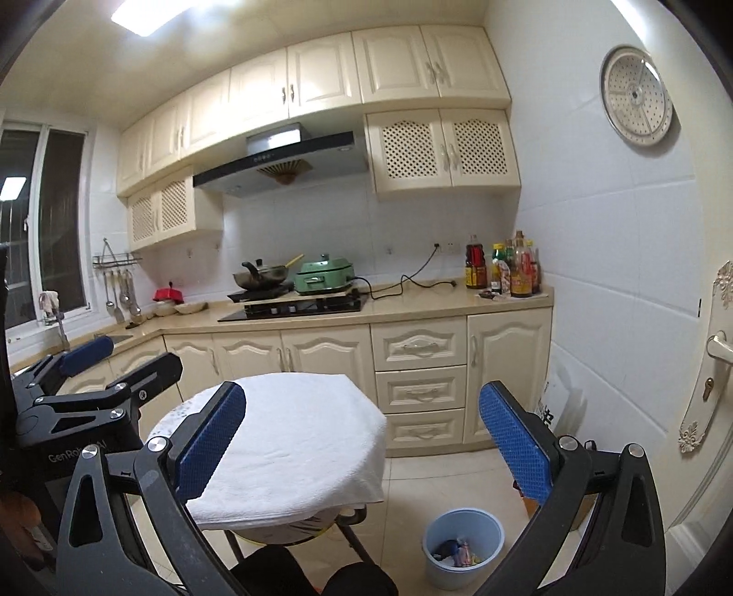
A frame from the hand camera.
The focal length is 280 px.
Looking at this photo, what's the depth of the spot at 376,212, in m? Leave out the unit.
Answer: 1.579
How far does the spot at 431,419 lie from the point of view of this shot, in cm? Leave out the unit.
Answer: 118.4
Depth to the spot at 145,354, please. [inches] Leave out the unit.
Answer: 46.2
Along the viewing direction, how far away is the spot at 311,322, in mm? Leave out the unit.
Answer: 1161
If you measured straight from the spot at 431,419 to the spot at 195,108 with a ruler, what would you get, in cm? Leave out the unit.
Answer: 212.6
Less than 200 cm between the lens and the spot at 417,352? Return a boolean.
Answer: True
